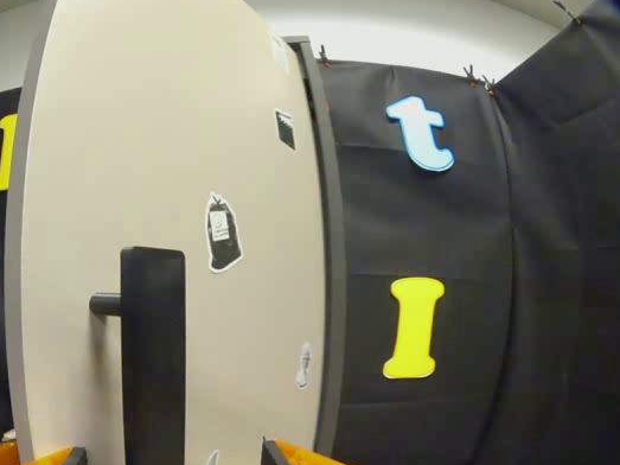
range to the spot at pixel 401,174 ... 39.8 inches
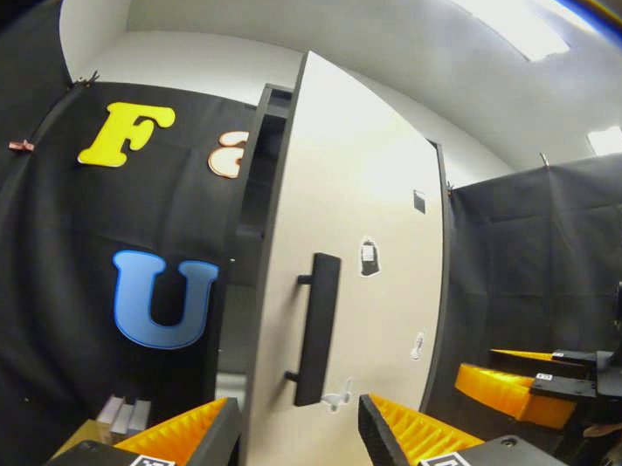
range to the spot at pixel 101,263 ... 24.7 inches
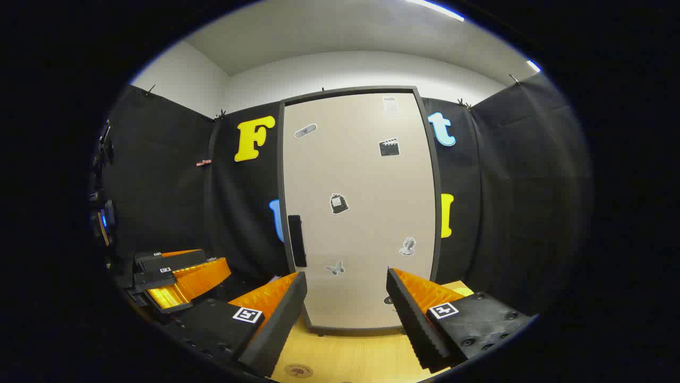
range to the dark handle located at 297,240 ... 14.6 inches
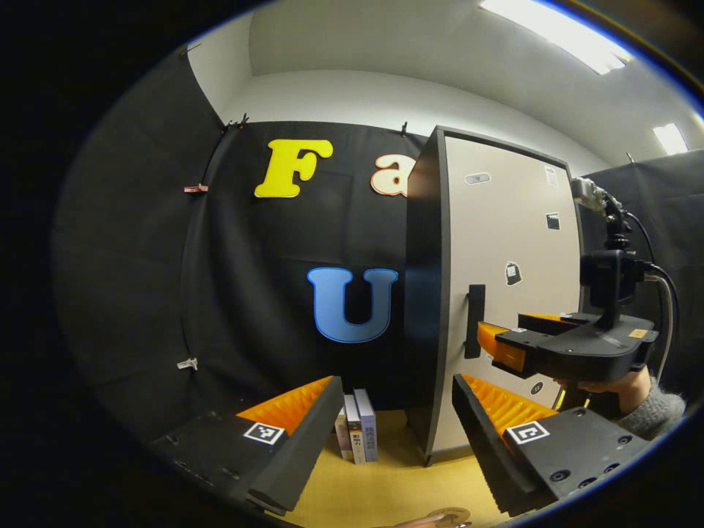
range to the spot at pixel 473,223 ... 14.7 inches
